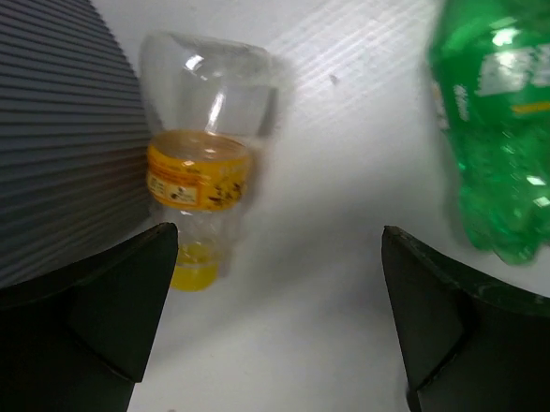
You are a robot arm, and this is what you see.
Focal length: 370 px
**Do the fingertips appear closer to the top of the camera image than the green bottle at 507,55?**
No.

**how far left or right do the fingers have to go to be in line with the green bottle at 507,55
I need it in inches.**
Lining my fingers up with the green bottle at 507,55 takes a sideways move of 3.6 in to the right.

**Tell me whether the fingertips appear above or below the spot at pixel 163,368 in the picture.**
The fingertips appear above the spot at pixel 163,368 in the picture.

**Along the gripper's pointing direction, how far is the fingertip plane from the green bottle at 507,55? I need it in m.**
The approach depth from the fingertips to the green bottle at 507,55 is about 0.051 m.

